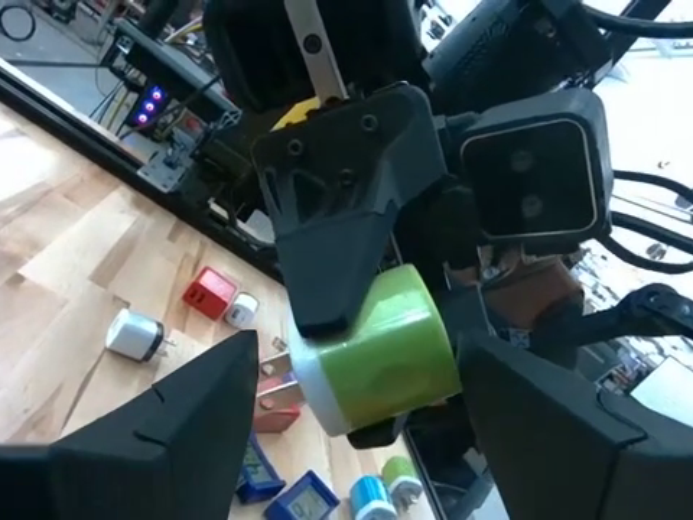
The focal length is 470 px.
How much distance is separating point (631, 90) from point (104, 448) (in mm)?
4964

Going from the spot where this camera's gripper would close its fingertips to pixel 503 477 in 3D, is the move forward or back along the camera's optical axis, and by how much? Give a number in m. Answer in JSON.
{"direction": "back", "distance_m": 0.022}

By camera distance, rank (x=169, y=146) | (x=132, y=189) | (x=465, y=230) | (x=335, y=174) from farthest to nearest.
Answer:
(x=169, y=146) → (x=132, y=189) → (x=465, y=230) → (x=335, y=174)

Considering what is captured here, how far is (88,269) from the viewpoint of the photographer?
0.420m

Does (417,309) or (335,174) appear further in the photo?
(335,174)

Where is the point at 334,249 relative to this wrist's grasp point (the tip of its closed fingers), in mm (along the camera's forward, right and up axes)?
(5, -7, 23)

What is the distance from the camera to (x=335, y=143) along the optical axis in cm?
14.4

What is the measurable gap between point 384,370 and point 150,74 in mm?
1060

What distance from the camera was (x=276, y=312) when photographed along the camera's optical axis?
637 mm

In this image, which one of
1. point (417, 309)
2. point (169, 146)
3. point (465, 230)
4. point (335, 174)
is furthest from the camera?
point (169, 146)

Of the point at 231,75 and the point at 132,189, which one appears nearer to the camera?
the point at 231,75

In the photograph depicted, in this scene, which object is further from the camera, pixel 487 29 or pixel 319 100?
pixel 487 29

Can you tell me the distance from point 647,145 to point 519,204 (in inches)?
185.87

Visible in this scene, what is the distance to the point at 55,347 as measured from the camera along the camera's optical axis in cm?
31.6

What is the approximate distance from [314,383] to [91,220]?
487 millimetres

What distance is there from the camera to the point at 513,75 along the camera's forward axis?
212mm

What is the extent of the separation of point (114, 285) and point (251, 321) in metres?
0.180

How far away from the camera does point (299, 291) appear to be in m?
0.107

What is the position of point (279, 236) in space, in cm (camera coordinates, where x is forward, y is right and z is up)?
(12.6, -1.8, 0.6)

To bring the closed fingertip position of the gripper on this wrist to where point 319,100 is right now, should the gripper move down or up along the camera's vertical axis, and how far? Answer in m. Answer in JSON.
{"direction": "up", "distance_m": 0.072}

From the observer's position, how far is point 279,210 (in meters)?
0.136

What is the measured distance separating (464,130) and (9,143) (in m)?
0.548

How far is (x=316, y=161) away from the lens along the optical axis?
147 mm

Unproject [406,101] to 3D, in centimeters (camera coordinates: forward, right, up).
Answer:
(13.8, 1.7, 4.6)

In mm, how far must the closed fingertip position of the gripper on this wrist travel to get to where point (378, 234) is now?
29

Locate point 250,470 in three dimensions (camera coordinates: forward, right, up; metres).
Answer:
(0.334, -0.070, -0.153)

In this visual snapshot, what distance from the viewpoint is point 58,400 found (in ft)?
0.926
